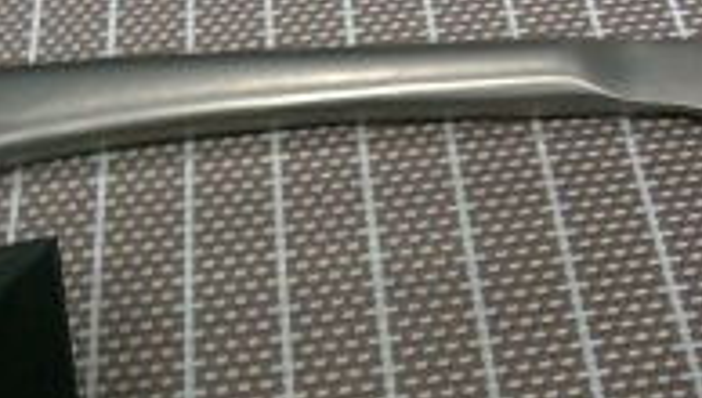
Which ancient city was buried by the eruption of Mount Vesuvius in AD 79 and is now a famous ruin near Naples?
Pompeii

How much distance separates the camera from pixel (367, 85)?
4.5 inches

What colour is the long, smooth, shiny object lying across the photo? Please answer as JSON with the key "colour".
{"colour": "silver"}

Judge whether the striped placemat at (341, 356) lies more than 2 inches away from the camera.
Yes

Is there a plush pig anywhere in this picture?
No, there is no plush pig in view.

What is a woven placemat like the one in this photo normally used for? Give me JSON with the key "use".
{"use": "protecting and decorating a table under dishes and cutlery"}

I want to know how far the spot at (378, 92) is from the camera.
4.5 inches

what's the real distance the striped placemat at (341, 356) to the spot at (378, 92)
1.5 inches

